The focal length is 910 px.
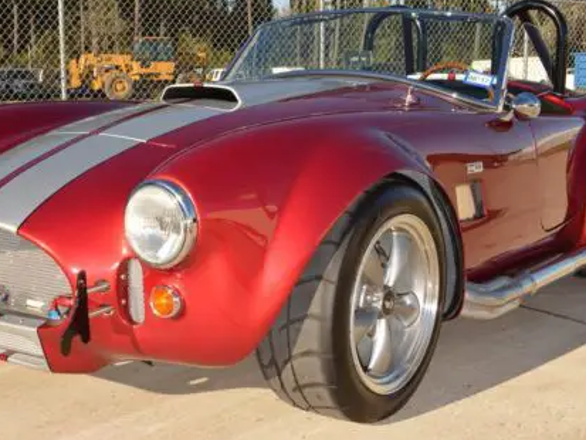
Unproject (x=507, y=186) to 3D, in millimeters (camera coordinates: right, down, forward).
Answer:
(811, -126, 3480)

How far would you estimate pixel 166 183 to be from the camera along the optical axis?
2270 mm

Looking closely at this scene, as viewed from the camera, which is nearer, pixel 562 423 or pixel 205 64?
pixel 562 423

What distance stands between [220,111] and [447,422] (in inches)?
48.2

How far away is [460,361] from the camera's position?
11.2 feet

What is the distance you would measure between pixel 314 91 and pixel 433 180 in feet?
2.35

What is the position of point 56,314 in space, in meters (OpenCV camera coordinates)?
(-0.66, 0.26, 2.51)

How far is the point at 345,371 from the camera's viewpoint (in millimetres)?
2539

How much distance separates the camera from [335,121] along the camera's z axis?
9.13 feet

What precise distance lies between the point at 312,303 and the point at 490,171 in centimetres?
116

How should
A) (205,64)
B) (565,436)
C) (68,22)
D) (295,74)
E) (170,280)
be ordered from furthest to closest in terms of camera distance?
(68,22), (205,64), (295,74), (565,436), (170,280)

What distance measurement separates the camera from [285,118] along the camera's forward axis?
281 cm

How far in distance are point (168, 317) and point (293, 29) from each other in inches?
94.4

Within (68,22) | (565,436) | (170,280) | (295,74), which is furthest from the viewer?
(68,22)

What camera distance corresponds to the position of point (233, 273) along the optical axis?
2.31 m

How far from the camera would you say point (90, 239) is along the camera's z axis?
2.37m

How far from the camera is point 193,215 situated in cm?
223

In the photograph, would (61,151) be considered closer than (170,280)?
No

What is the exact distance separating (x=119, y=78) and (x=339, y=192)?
1187 centimetres

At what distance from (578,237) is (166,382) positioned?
6.99ft

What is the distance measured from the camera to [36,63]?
20.6 m

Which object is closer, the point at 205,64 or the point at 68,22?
the point at 205,64

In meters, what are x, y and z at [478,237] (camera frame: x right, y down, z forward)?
(0.67, 0.06, 3.29)
